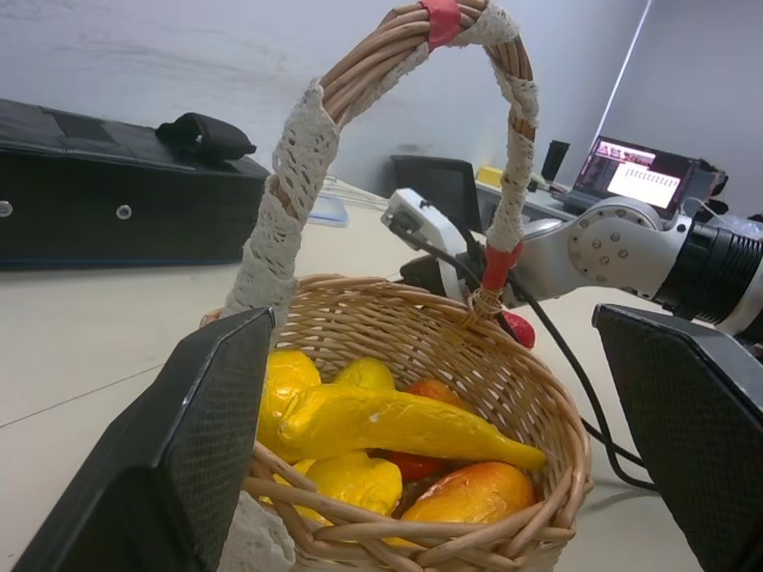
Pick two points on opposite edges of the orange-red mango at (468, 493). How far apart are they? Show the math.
Physical span ≈ 5.3 cm
Opposite edges: (422, 493), (534, 493)
Apparent span = 534 - 422 = 112 px
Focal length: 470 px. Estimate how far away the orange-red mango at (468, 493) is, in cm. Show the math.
Depth = focal length × physical span / apparent span = 470 × 5.3 / 112 = 22.2 cm
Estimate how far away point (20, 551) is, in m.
0.23
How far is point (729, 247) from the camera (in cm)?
26.5
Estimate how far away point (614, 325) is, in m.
0.09
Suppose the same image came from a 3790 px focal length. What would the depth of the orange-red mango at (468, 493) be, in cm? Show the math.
Depth = focal length × physical span / apparent span = 3790 × 5.3 / 112 = 179.3 cm
